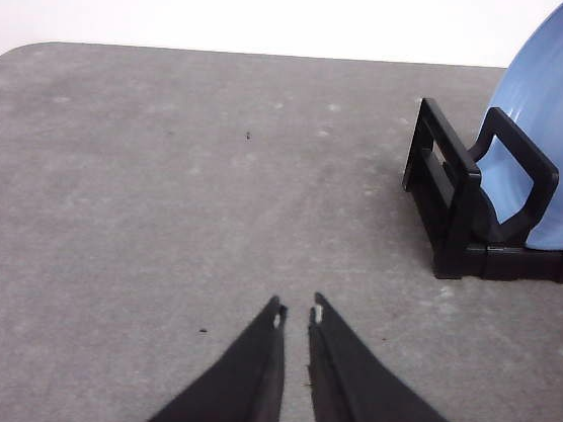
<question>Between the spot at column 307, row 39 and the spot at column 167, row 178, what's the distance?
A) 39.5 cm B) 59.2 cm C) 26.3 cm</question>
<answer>A)</answer>
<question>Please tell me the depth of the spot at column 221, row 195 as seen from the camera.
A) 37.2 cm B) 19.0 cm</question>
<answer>A)</answer>
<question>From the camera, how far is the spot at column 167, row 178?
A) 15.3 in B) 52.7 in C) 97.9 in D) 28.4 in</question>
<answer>A)</answer>
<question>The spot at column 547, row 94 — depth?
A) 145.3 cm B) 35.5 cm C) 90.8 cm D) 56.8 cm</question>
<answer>B)</answer>
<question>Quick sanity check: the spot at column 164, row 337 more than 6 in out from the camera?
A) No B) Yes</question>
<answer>B)</answer>
